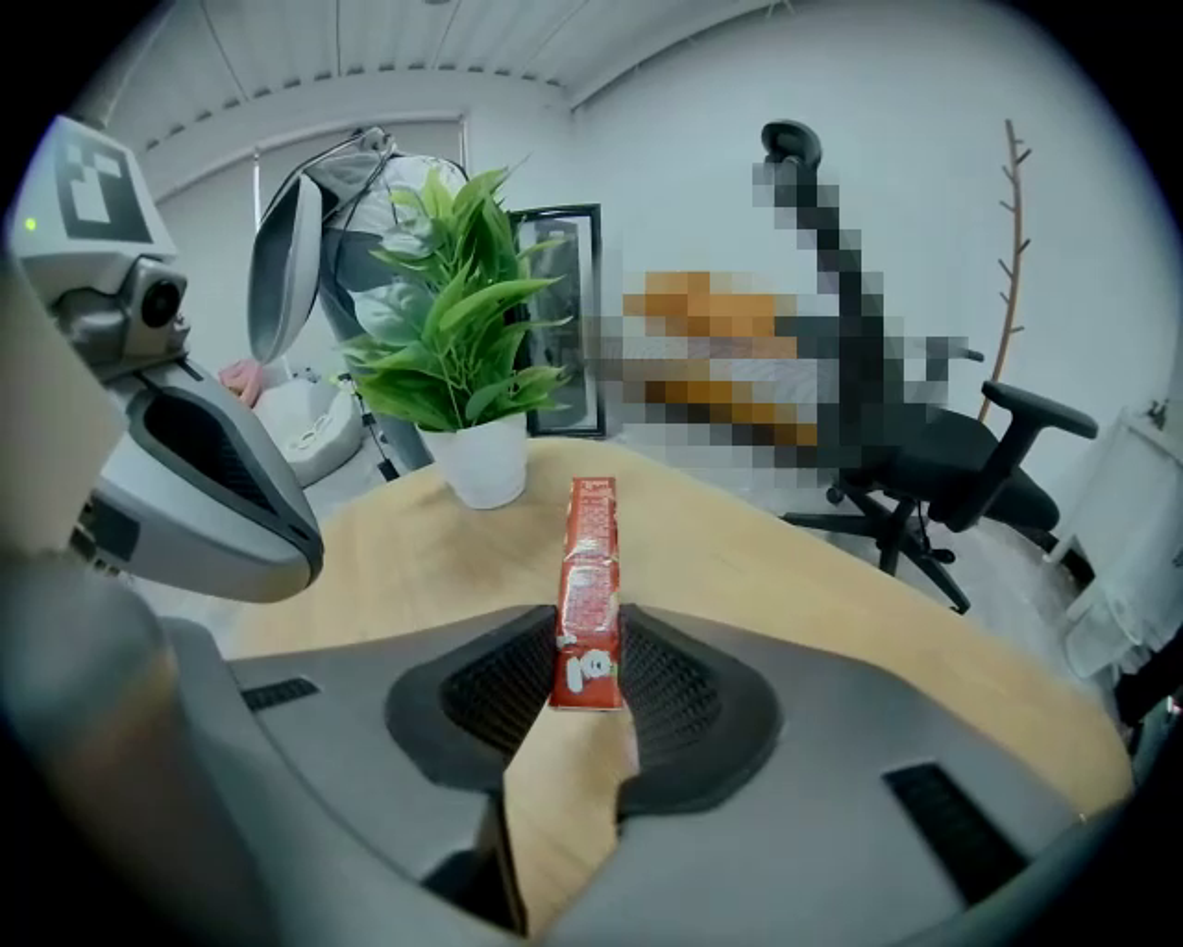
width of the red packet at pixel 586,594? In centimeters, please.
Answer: 2.5 centimetres
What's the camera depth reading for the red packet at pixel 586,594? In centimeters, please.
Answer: 11.3 centimetres
